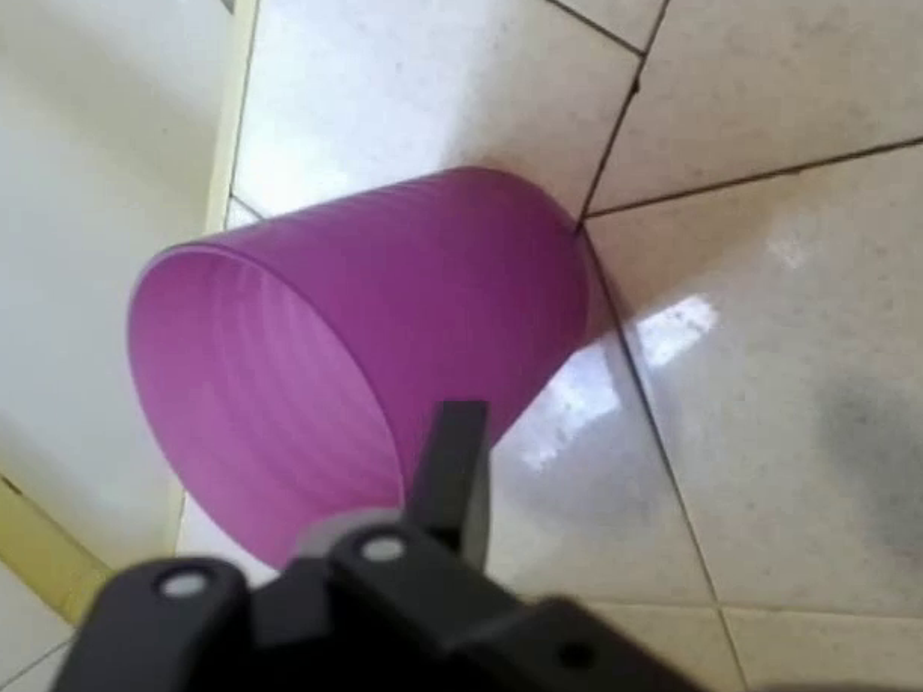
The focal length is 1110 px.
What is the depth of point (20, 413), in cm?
55.4
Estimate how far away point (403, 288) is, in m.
0.209
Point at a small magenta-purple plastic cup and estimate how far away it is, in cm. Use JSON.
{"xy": [386, 303], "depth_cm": 20.4}
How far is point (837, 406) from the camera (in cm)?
24.2
